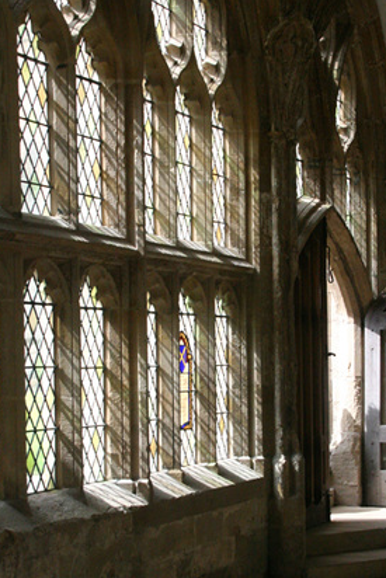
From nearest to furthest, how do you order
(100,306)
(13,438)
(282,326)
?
(13,438) < (100,306) < (282,326)

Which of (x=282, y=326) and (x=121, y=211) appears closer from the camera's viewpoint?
(x=121, y=211)

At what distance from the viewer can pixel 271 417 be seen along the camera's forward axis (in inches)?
331

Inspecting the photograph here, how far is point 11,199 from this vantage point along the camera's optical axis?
5585 mm

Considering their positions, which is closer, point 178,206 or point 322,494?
point 178,206

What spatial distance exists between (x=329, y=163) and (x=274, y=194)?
207 centimetres

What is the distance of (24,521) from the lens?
17.7 feet

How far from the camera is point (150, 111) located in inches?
288

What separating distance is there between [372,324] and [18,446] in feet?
21.2

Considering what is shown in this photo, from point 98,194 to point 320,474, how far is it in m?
4.30

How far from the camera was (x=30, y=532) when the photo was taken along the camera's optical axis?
535cm

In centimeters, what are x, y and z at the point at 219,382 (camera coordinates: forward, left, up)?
(819, -22, -77)

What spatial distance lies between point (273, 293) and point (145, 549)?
2.74 m

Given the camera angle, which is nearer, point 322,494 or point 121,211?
point 121,211

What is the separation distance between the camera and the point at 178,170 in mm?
7723

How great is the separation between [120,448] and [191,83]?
117 inches

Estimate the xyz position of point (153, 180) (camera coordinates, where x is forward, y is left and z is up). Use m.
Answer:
(7.22, 0.28, 0.78)

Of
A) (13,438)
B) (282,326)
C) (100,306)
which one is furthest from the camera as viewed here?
(282,326)

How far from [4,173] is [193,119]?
2.67m

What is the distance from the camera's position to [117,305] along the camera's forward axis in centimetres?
657

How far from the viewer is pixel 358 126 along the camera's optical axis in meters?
11.6

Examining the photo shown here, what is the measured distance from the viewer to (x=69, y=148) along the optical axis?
20.1 ft

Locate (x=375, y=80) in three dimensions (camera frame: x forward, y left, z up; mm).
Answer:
(11605, -2107, 2403)
